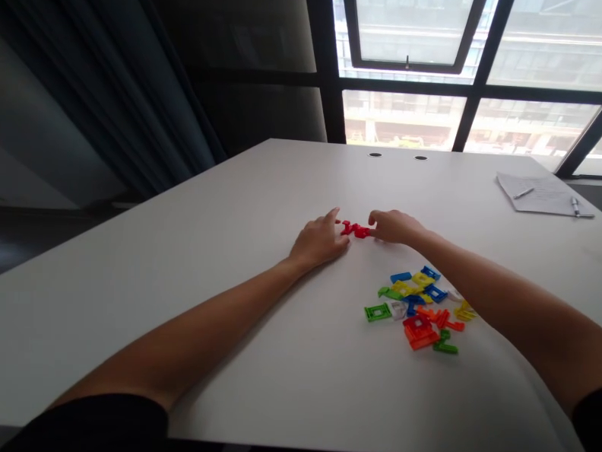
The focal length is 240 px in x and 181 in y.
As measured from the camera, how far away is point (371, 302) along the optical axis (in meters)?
0.356

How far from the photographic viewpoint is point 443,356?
0.850 feet

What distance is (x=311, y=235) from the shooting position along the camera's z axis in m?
0.457

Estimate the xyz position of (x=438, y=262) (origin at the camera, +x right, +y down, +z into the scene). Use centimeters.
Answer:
(19.6, 7.2, 30.8)

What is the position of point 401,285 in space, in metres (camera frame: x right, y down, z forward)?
(0.161, 0.132, 0.364)

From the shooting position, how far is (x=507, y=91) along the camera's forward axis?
105.7cm

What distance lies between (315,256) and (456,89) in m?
1.513

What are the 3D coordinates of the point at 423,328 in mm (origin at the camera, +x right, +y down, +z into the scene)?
(162, 191, 286)

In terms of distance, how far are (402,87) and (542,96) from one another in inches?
31.88

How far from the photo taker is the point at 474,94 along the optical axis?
111.4cm

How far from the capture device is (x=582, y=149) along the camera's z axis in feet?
3.563

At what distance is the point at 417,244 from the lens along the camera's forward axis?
350 mm

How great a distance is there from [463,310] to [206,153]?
199.3 cm

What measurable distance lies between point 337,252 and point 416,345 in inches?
9.48

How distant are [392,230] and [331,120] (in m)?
1.465

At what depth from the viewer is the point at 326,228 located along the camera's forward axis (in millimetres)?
463

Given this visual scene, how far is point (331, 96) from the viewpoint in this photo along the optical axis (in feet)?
4.919
